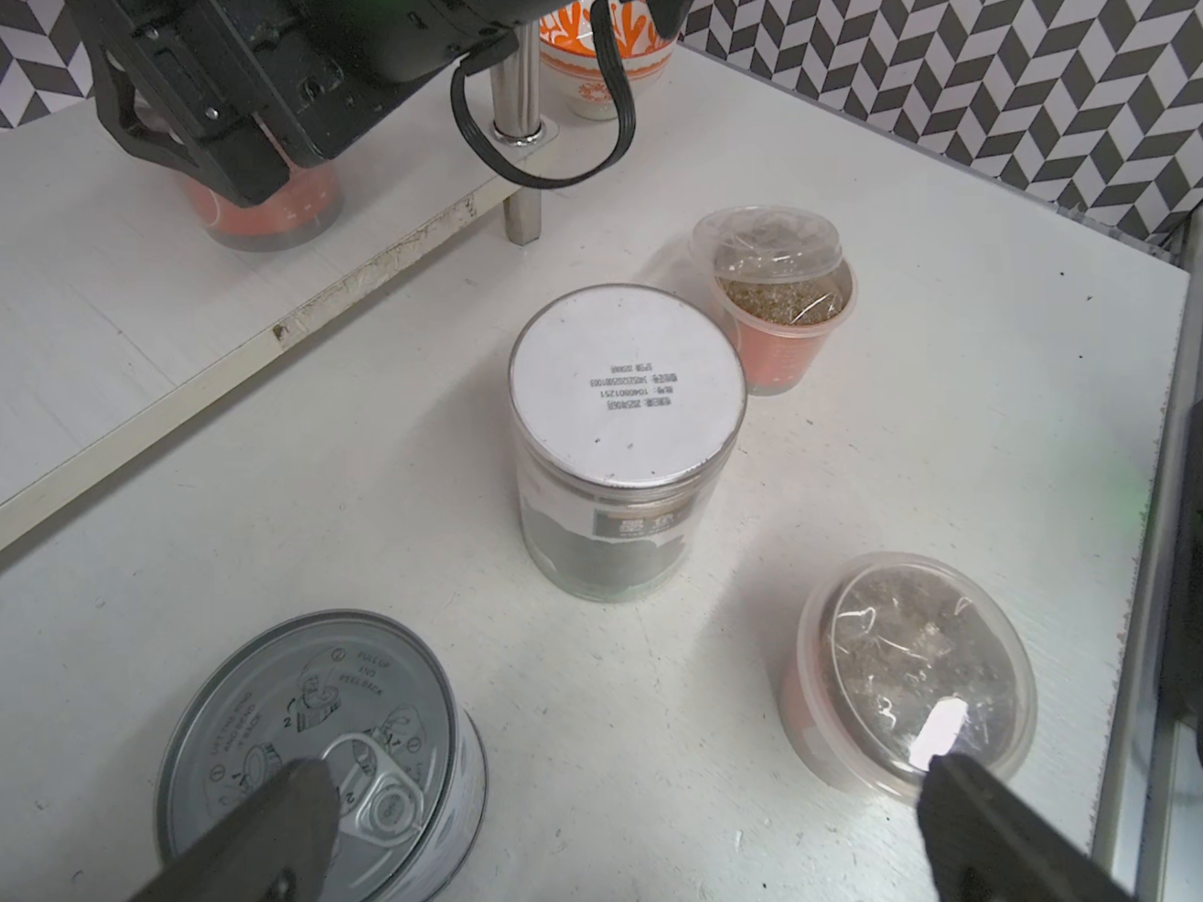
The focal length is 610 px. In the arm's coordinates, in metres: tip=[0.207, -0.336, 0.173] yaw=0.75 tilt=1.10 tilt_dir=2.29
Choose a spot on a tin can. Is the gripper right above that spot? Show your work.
Tin can: pixel (273, 689)
Going straight down, the gripper lands at: (565, 841)
Error right in the image ≈ -0.084 m
Error up in the image ≈ 0.027 m
Image right, in the arm's axes = (cos(yaw), sin(yaw)) = (cos(0.75), sin(0.75)) = (0.732, 0.682)
Image up, in the arm's axes = (-sin(yaw), cos(yaw)) = (-0.682, 0.732)
Move = error right · image right + error up · image up = -0.084 · (0.732, 0.682) + 0.027 · (-0.682, 0.732) = (-0.080, -0.038) m
Target = tip + move = (0.207, -0.336) + (-0.080, -0.038) = (0.127, -0.374) m
Length of the move = √((-0.080)² + (-0.038)²) = 0.089 m
Lined up (within 0.02 m)? 0.089 ≥ 0.02, so no
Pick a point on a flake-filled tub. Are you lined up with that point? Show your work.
Flake-filled tub: pixel (913, 670)
Going straight down, the gripper lands at: (565, 841)
Error right in the image ≈ 0.112 m
Error up in the image ≈ 0.043 m
Image right, in the arm's axes = (cos(yaw), sin(yaw)) = (cos(0.75), sin(0.75)) = (0.732, 0.682)
Image up, in the arm's axes = (-sin(yaw), cos(yaw)) = (-0.682, 0.732)
Move = error right · image right + error up · image up = 0.112 · (0.732, 0.682) + 0.043 · (-0.682, 0.732) = (0.053, 0.108) m
Target = tip + move = (0.207, -0.336) + (0.053, 0.108) = (0.260, -0.228) m
Length of the move = √(0.053² + 0.108²) = 0.120 m
Lined up (within 0.02 m)? 0.120 ≥ 0.02, so no
